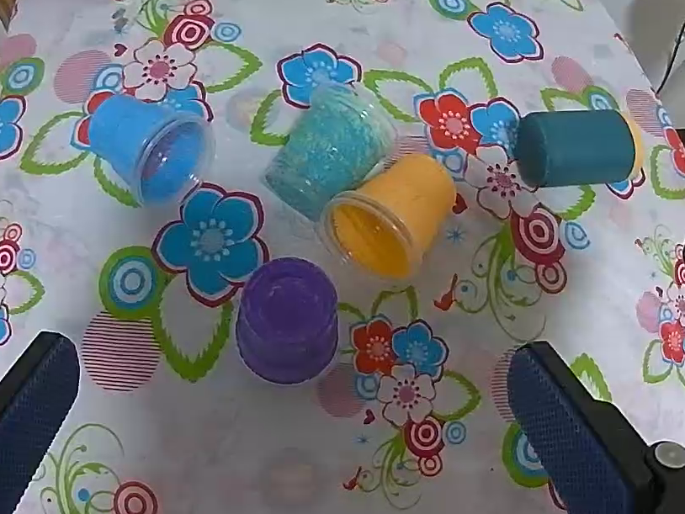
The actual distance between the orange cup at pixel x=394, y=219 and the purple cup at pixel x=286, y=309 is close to 9 cm.
